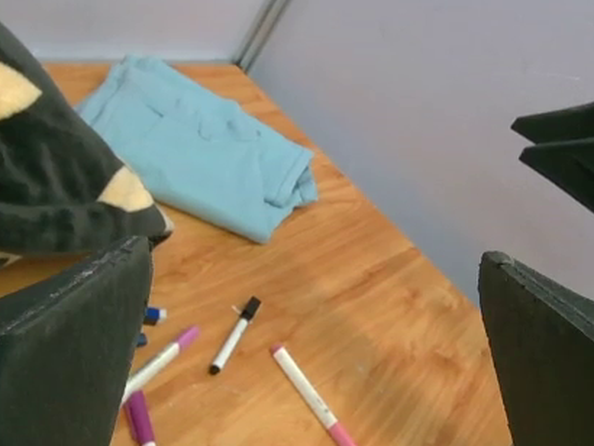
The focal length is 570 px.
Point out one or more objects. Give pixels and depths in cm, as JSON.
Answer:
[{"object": "purple cap", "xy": [139, 417], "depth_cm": 44.0}, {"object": "pink cap", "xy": [342, 440], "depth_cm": 53.0}]

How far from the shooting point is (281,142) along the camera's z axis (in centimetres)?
80.6

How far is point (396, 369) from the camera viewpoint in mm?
649

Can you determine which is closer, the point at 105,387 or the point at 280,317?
the point at 105,387

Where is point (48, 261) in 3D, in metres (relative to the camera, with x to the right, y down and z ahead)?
(-0.215, 0.033, 0.497)

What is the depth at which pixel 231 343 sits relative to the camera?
53.7cm

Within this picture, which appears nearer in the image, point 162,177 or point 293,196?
point 162,177

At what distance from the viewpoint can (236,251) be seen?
647 millimetres

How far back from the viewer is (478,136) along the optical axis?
84.2 centimetres

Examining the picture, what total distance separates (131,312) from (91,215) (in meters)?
0.320

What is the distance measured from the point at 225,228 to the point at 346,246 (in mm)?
192

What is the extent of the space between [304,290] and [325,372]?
0.107 m

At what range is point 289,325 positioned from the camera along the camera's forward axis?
608 mm

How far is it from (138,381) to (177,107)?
38.5cm

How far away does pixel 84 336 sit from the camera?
0.366 feet

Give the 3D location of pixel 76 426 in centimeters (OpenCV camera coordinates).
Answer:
(-4.1, 3.8, 10.9)

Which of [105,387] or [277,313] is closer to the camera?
[105,387]

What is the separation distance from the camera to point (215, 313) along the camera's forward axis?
56.6cm
